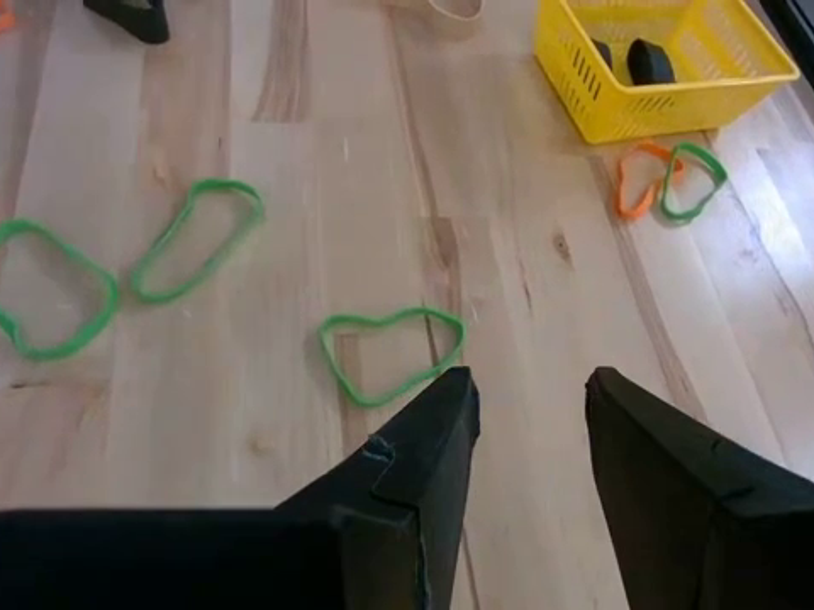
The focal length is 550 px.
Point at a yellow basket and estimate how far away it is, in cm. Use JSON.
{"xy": [706, 36], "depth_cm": 40.5}
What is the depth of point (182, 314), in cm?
23.9
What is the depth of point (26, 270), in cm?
23.0
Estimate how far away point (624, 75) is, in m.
0.395
